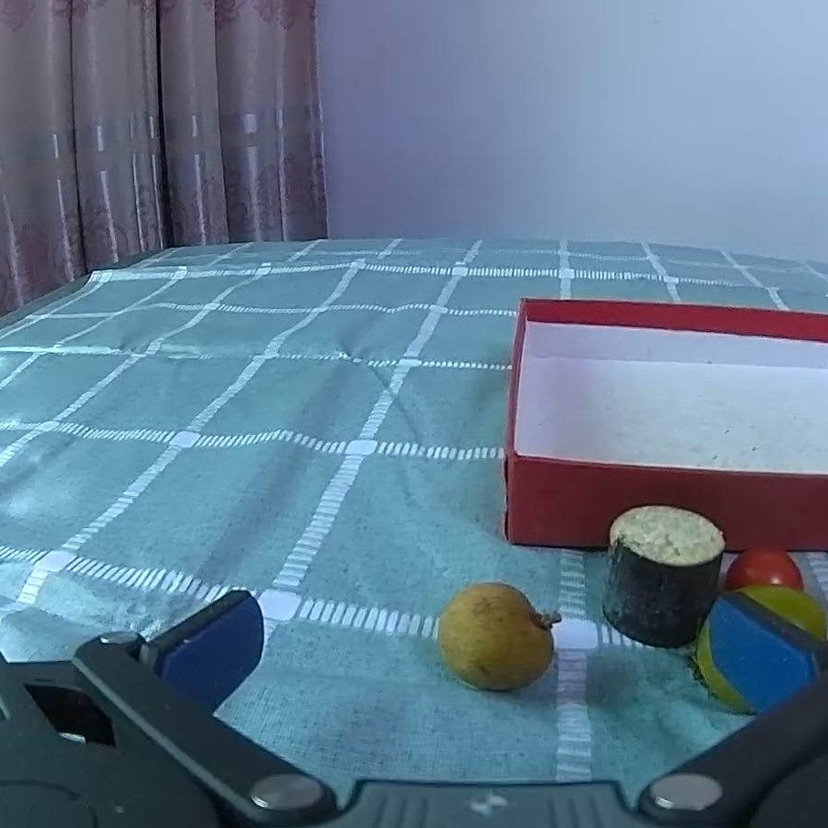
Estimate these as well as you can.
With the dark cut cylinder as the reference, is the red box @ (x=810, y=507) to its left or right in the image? right
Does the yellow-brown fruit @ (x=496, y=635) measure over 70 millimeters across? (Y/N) N
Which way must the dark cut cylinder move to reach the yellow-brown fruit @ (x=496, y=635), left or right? left
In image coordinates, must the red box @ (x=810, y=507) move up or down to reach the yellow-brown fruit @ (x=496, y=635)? down
